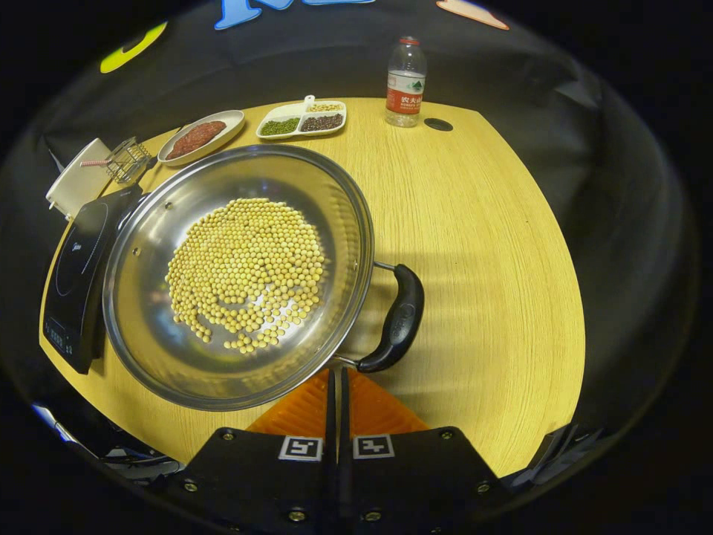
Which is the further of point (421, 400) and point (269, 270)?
point (269, 270)

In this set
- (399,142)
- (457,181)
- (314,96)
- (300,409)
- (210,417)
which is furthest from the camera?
(314,96)

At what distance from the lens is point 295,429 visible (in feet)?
0.246

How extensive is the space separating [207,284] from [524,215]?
1.296 ft

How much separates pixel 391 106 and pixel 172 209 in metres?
0.387

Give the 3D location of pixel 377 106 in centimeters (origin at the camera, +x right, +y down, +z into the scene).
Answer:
(5.6, -39.7, 40.8)

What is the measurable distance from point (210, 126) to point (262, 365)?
0.535m

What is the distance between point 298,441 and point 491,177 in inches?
15.42

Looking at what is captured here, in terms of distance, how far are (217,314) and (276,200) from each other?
146mm

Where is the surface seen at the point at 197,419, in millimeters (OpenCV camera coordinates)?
(-149, 166, 144)

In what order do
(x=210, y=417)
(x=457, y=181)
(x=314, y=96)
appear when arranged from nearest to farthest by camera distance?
(x=210, y=417)
(x=457, y=181)
(x=314, y=96)

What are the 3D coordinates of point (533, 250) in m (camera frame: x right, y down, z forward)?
(0.220, -0.025, 0.235)

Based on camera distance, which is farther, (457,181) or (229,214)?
(457,181)

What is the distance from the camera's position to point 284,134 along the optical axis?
323 mm

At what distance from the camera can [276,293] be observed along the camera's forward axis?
0.199 m

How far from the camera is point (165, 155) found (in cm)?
33.7

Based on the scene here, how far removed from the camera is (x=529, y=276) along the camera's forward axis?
21.9 cm

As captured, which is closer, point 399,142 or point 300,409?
point 300,409

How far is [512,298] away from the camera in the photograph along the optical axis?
0.208 m

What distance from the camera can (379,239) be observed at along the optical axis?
0.789 feet

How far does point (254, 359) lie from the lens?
168 millimetres

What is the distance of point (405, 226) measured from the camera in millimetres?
249

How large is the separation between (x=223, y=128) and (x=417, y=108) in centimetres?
40.1
